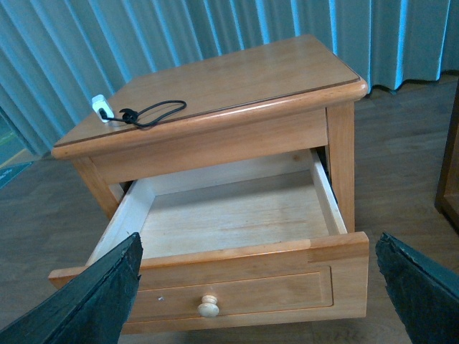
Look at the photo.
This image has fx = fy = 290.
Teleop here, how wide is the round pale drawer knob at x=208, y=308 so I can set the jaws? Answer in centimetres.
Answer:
approximately 2.1 centimetres
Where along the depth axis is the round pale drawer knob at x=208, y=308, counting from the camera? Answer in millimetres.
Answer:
approximately 322 millimetres
